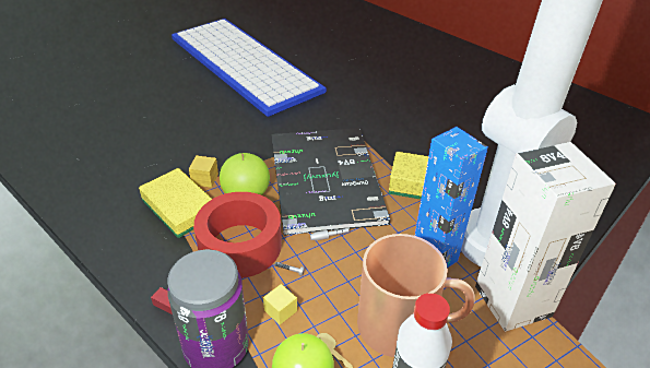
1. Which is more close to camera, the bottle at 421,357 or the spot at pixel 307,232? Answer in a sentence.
The bottle at 421,357 is closest.
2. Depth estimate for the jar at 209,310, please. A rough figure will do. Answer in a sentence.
The depth is 54 cm.
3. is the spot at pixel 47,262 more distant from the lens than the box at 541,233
Yes
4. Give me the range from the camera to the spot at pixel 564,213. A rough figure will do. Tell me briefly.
53 cm or so.
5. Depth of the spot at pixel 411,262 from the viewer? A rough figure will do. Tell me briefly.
Looks like 65 cm.
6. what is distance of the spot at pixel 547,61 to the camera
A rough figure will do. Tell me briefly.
Somewhere near 55 cm.
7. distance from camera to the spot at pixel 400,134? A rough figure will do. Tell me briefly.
Estimated at 94 cm.
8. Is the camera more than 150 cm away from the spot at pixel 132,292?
No
